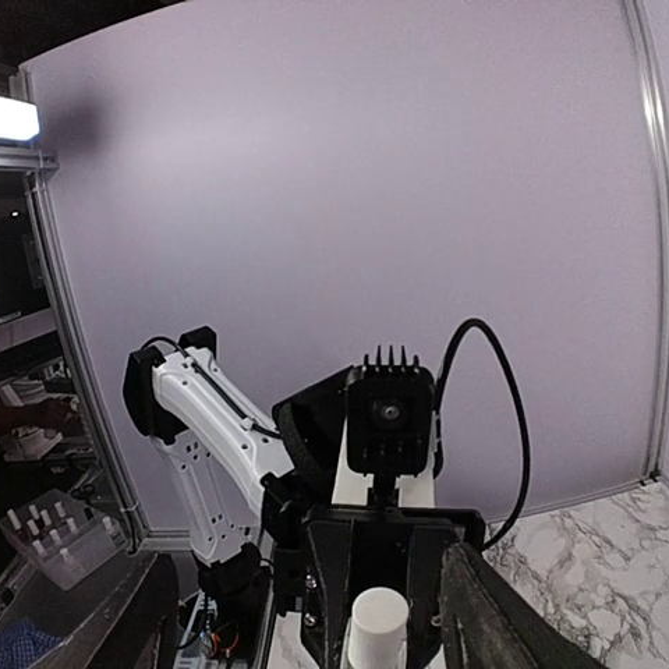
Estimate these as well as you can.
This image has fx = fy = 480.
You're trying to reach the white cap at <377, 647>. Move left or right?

Right, judging by the image.

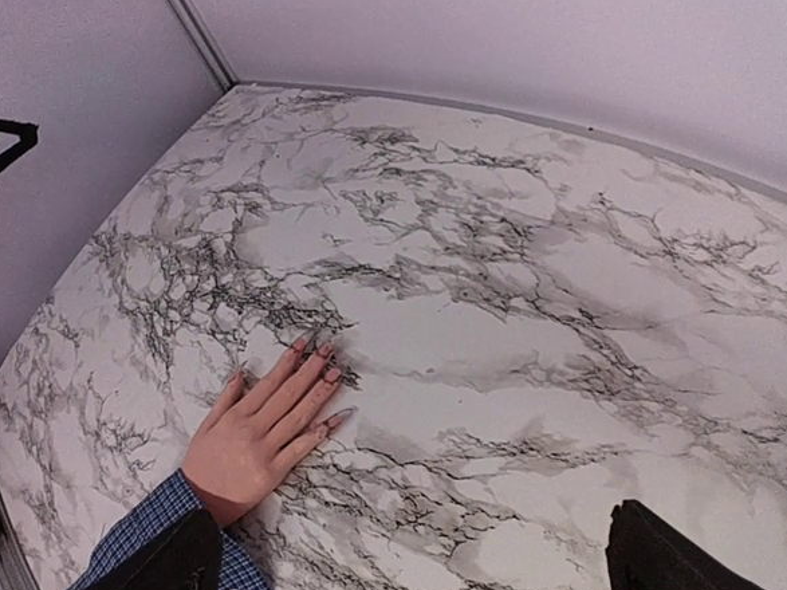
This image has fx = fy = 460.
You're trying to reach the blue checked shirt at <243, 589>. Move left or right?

Left, judging by the image.

